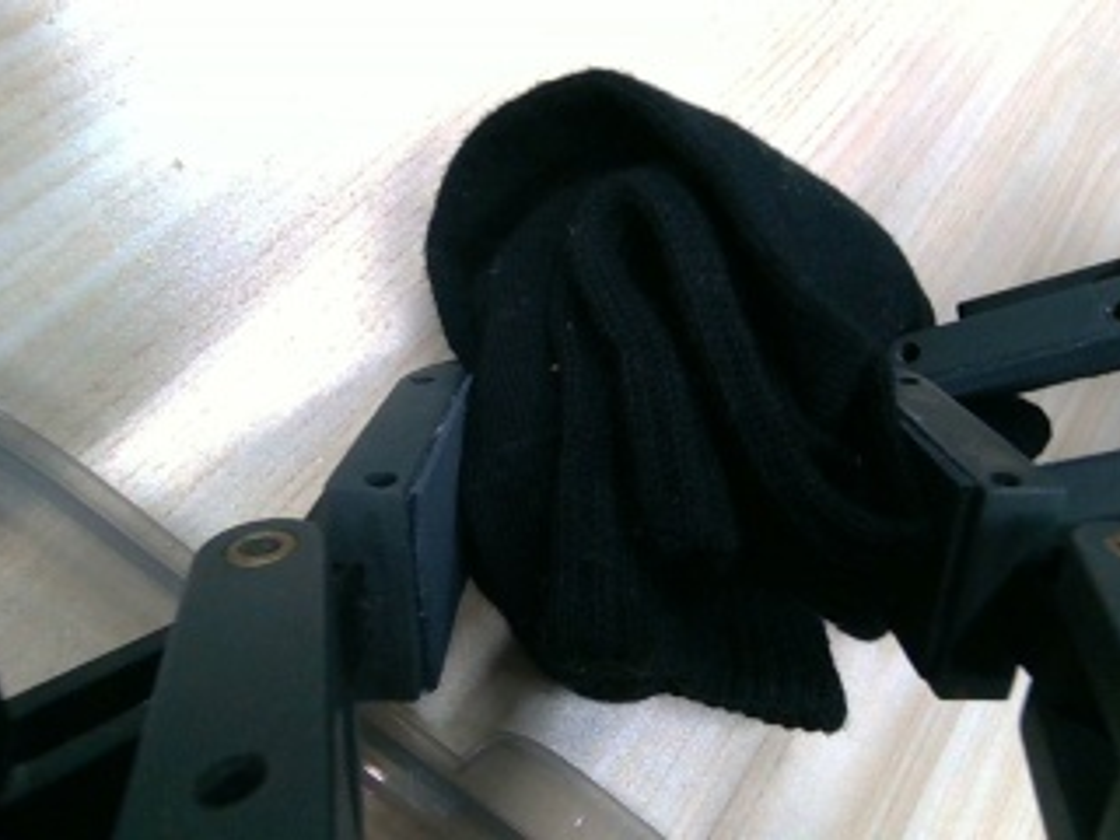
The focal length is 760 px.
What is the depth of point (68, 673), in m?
0.063
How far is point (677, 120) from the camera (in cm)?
8.6
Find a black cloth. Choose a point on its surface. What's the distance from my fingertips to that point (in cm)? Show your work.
Where the fingertips would meet: at (669, 470), depth ≈ 11.4 cm
Black cloth: at (680, 299), depth ≈ 8.4 cm
Forward = object depth − fingertip depth = 8.4 − 11.4 = -3.0 cm
Right of the fingertips ≈ -0.1 cm
Down from the fingertips ≈ -2.1 cm
Distance = √(forward² + right² + down²) = √((-3.0)² + (-0.1)² + (-2.1)²) = 3.7 cm
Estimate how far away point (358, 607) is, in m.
0.072
